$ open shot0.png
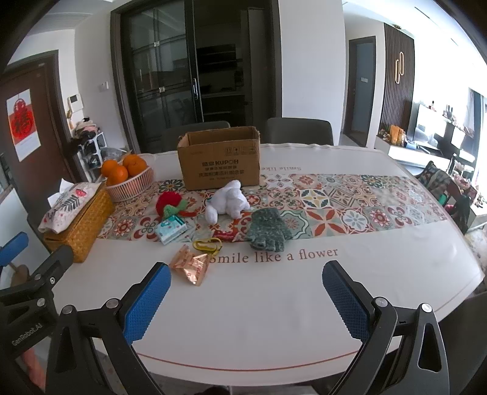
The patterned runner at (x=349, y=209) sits 46.9 centimetres from the camera.
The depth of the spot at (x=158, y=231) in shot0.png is 40.6 centimetres.
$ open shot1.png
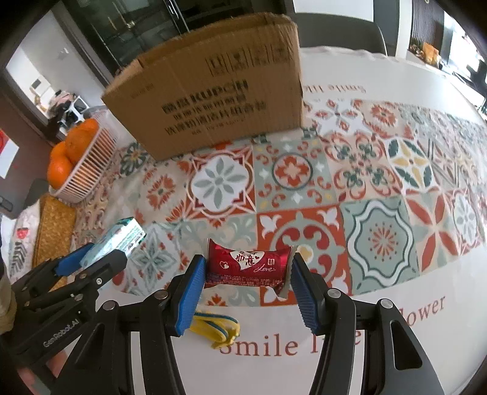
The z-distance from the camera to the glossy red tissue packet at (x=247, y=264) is 10.9 centimetres.
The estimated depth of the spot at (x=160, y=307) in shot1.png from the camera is 6.7 centimetres.
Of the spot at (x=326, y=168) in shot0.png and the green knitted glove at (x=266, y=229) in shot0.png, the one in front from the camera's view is the green knitted glove at (x=266, y=229) in shot0.png.
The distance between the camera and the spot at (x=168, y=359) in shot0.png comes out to 21.3 centimetres.
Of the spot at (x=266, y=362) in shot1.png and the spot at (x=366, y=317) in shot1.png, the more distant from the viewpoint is the spot at (x=266, y=362) in shot1.png.
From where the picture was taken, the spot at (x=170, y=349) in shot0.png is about 22.9 centimetres away.
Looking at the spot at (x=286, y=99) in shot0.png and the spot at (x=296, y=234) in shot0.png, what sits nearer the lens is the spot at (x=296, y=234) in shot0.png.
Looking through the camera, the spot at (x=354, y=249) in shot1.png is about 16.6 centimetres away.
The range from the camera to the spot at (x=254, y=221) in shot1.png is 20.4 centimetres.
